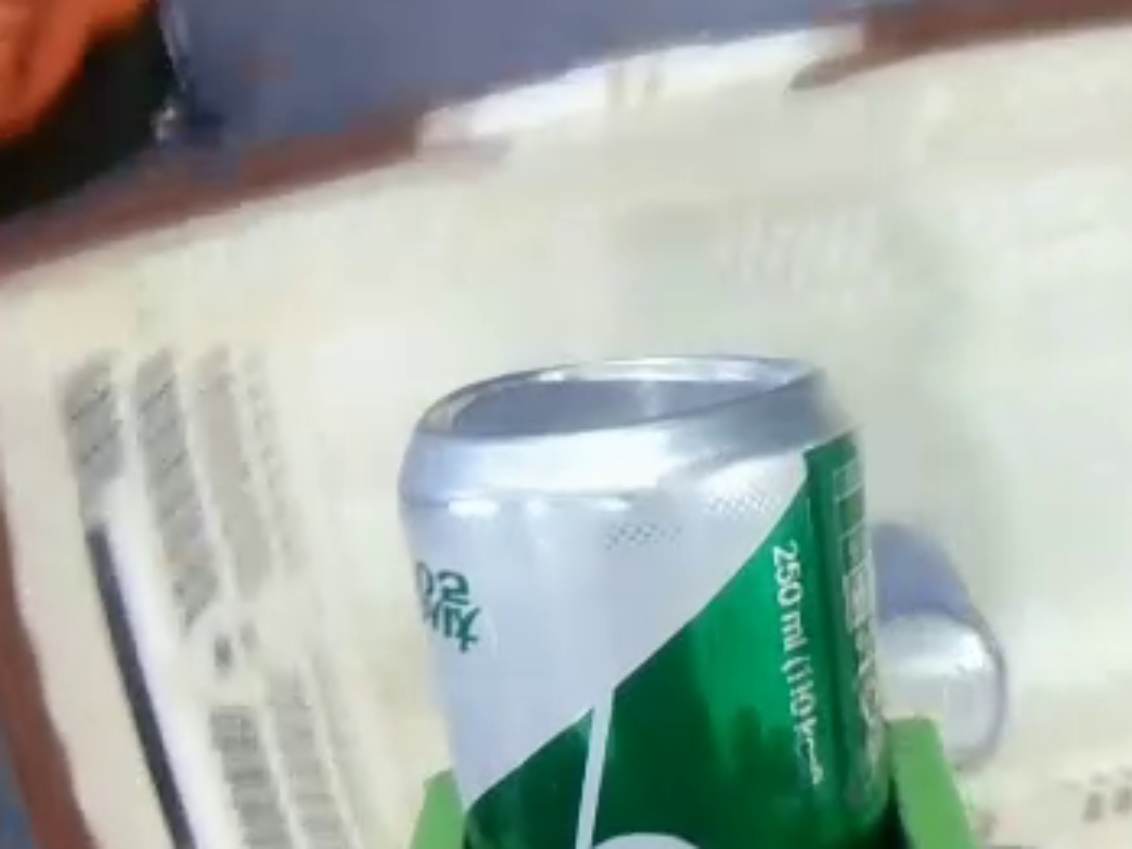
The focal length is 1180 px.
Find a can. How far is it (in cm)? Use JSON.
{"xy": [639, 528], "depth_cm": 11.0}
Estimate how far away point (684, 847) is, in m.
0.11
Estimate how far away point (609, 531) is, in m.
0.11
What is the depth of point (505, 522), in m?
0.11
